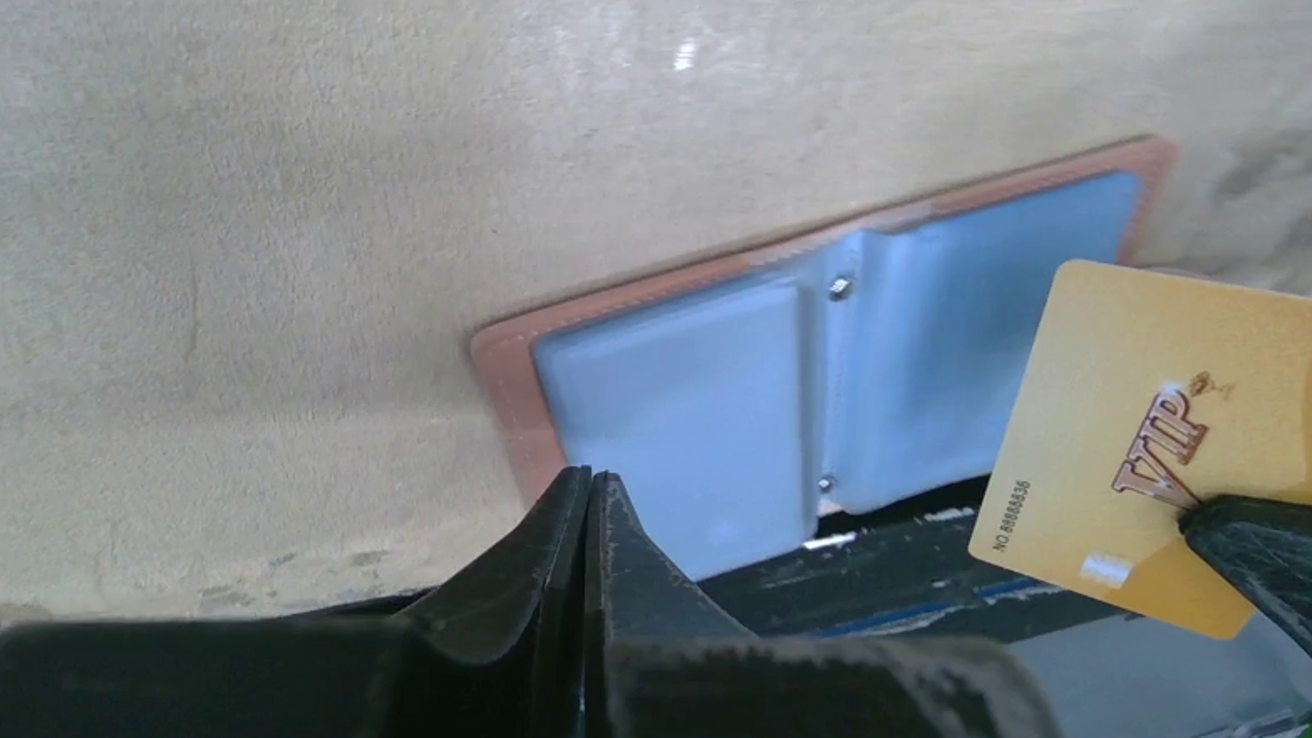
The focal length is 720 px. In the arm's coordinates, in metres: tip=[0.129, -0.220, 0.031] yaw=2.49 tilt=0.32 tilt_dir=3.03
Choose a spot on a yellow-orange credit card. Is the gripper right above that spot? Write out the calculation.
Yellow-orange credit card: at (1173, 396)
Spot straight below the gripper: (576, 439)
Gap right in the picture ≈ 0.106 m
Gap up in the picture ≈ 0.024 m
Picture right, in the arm's axes = (cos(yaw), sin(yaw)) = (cos(2.49), sin(2.49)) = (-0.795, 0.606)
Picture up, in the arm's axes = (-sin(yaw), cos(yaw)) = (-0.606, -0.795)
Move = gap right · picture right + gap up · picture up = 0.106 · (-0.795, 0.606) + 0.024 · (-0.606, -0.795) = (-0.099, 0.045) m
Goal = tip + move = (0.129, -0.220) + (-0.099, 0.045) = (0.030, -0.175) m
Length of the move = √((-0.099)² + 0.045²) = 0.109 m
Lined up (within 0.02 m)? 0.109 ≥ 0.02, so no
